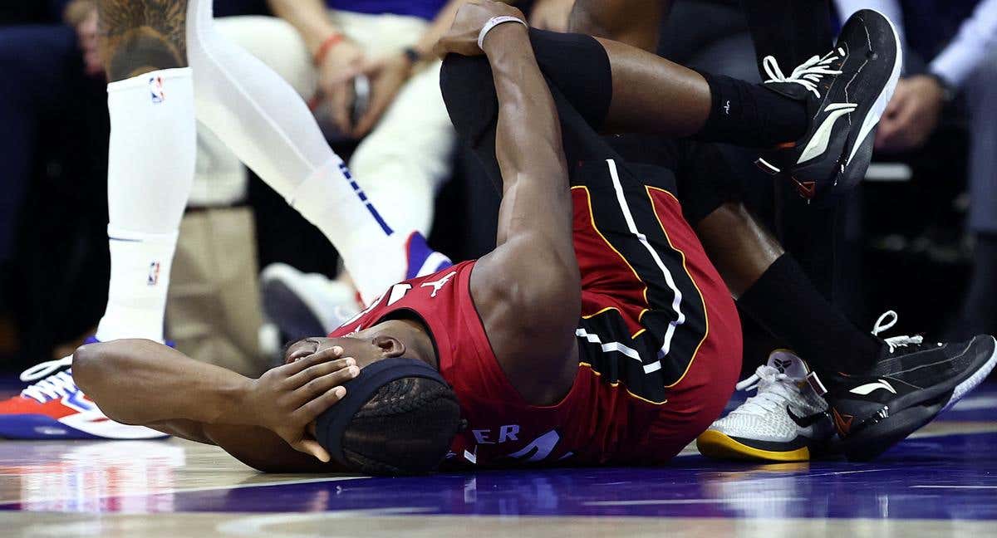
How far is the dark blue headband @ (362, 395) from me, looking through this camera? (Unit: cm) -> 254.7 cm.
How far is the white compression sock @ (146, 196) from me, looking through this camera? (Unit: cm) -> 325.3 cm.
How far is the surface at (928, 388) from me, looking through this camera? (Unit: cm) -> 298.9 cm.
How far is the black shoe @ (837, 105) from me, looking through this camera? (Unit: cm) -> 305.6 cm.
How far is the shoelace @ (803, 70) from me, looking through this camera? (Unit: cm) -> 315.8 cm.
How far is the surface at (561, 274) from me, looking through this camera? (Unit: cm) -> 261.7 cm.
